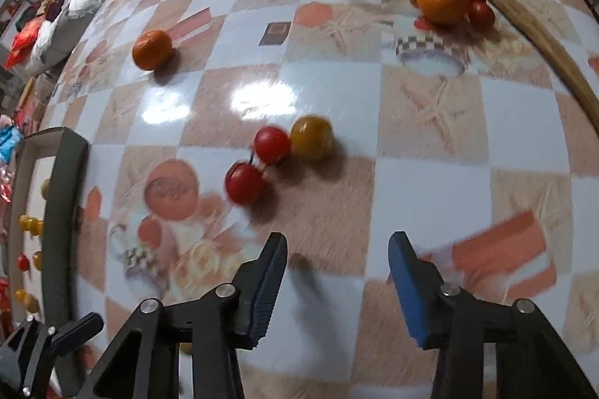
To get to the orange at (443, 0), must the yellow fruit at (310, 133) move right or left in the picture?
right
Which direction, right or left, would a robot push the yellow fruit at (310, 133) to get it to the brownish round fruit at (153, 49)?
left
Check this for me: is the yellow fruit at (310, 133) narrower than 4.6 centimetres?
yes
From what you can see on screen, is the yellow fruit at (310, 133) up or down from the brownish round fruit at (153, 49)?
down
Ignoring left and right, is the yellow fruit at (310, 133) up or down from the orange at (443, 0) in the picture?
down
